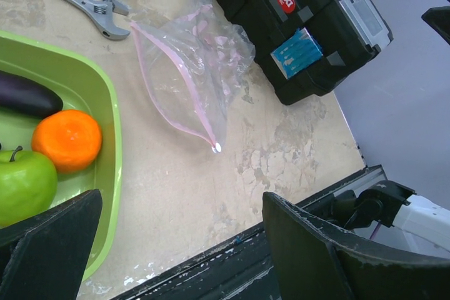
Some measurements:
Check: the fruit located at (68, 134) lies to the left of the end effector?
Yes

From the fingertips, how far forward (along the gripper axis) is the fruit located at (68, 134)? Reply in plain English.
Along where the gripper points, the separation between its tips and the fruit located at (68, 134) is 15.0 cm.

